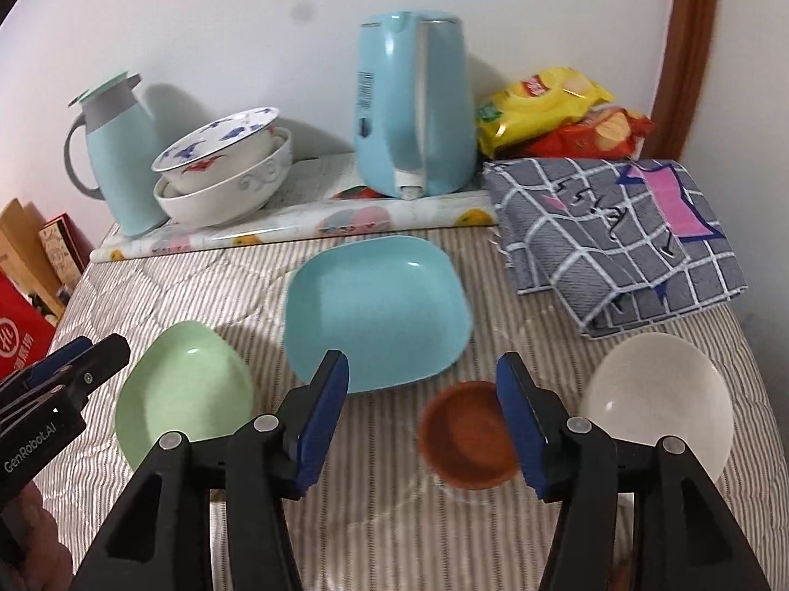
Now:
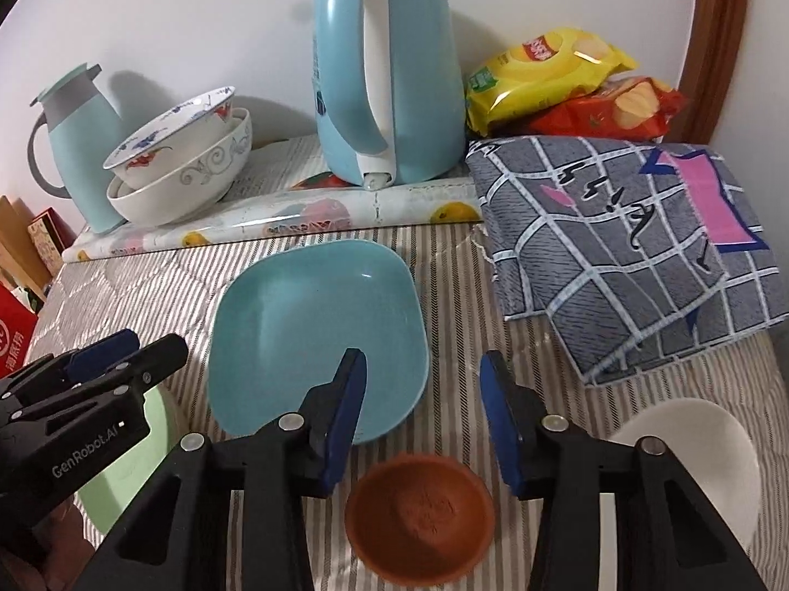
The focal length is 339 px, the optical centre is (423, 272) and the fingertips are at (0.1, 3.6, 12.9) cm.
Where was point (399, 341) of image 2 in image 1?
[444, 310]
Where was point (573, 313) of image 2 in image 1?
[571, 279]
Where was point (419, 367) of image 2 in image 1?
[462, 327]
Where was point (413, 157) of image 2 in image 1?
[439, 174]
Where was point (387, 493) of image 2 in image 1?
[446, 417]
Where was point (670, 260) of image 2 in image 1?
[641, 247]
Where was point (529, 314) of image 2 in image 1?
[537, 290]
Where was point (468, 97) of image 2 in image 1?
[478, 126]
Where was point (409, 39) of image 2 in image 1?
[440, 81]
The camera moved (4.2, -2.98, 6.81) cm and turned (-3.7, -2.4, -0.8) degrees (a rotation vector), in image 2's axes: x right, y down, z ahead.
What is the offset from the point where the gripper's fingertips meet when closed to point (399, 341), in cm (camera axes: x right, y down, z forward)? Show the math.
Same point in image 1: (444, 310)
Lens distortion: small
Without the rotation = (444, 310) rotated by (3.7, 2.4, 0.8) degrees = (458, 288)
Shift in x = 458 - 399 = 59 px
Pixels from centre = 458 - 423 = 35 px
Depth = (focal length * move right - pixels from centre * move ahead) / shift = (339 * 4.2 - 35 * 6.81) / 59 = (1423.8 - 238.35) / 59 = 1185.45 / 59 = 20.1 cm
Right of the camera = (x - centre x) * depth / focal length = (399 - 423) * 20.1 / 339 = -1.4 cm
Down from the camera = (y - centre y) * depth / focal length = (341 - 272) * 20.1 / 339 = 4.1 cm
Offset = (right, down, depth) - fingertips = (-1.4, 4.1, 20.1) - (0.1, 3.6, 12.9) = (-1.5, 0.5, 7.2) cm
Between the fingers? no
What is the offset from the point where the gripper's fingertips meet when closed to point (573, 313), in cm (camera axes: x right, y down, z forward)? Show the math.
Same point in image 1: (571, 279)
Lens distortion: small
Without the rotation = (571, 279) rotated by (3.7, 2.4, 0.8) degrees = (588, 259)
Shift in y = 259 - 313 = -54 px
Pixels from centre = 259 - 272 = -13 px
Depth = (focal length * move down - pixels from centre * move ahead) / shift = (339 * (-2.98) - (-13) * 6.81) / (-54) = (-1010.22 - (-88.53)) / (-54) = -921.69 / (-54) = 17.1 cm
Right of the camera: about 8.2 cm
Down from the camera: about 2.2 cm
Offset = (right, down, depth) - fingertips = (8.2, 2.2, 17.1) - (0.1, 3.6, 12.9) = (8.1, -1.4, 4.2) cm
Between the fingers? no
